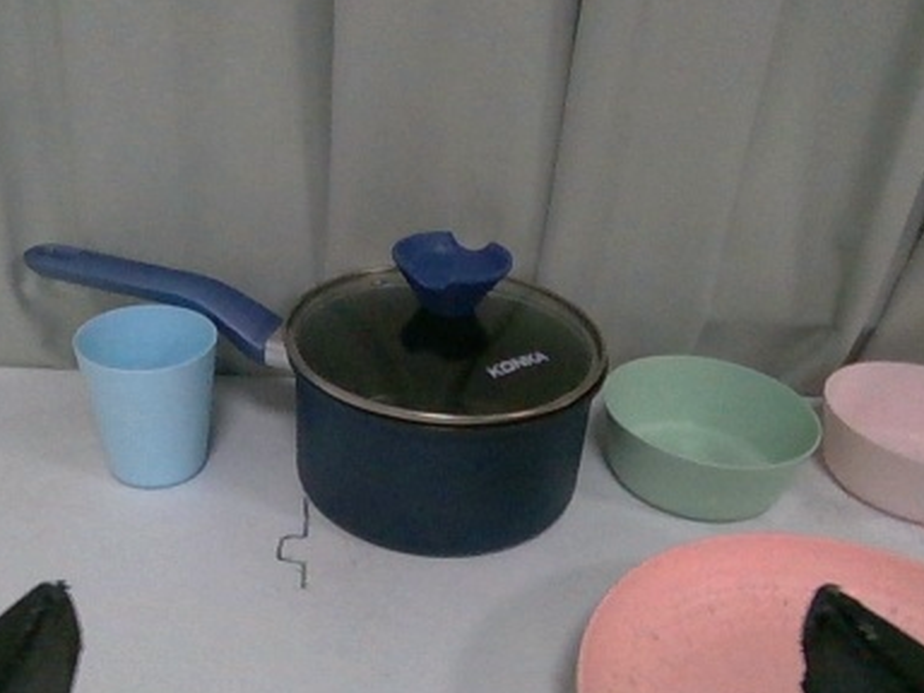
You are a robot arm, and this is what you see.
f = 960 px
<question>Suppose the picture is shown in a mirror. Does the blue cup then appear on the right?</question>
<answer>yes</answer>
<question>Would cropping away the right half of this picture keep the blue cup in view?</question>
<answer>yes</answer>
